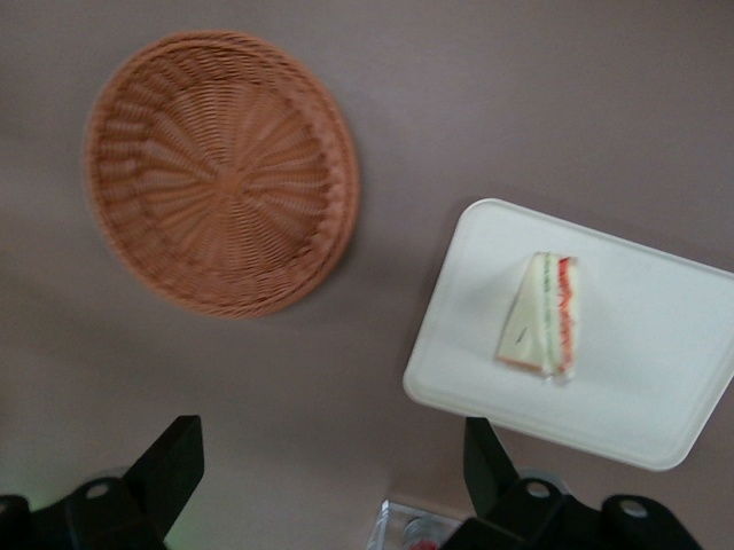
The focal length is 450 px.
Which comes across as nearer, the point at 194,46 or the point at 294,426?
the point at 194,46

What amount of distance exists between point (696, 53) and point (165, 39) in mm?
531

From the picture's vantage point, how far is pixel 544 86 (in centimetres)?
47.0

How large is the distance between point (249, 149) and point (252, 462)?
0.42 metres

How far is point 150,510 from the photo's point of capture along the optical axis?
0.374ft

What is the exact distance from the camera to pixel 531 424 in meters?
0.57

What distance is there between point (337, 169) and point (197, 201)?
17.1cm

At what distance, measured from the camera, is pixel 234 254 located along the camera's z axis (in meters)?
0.53

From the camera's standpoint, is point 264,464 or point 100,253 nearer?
point 100,253

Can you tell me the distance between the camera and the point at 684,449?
568 millimetres

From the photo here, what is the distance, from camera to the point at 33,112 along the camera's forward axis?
0.51m

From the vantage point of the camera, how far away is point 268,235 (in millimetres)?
516

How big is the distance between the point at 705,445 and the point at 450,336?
361 mm

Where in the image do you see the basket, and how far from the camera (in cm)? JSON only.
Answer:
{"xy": [217, 173], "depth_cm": 50.2}

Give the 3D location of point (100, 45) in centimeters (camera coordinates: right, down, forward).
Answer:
(-29.6, -25.9, 48.6)

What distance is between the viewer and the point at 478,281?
0.53m

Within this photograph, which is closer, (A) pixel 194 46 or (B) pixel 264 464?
(A) pixel 194 46

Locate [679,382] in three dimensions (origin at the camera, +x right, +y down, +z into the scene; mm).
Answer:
(382, 125, 545)
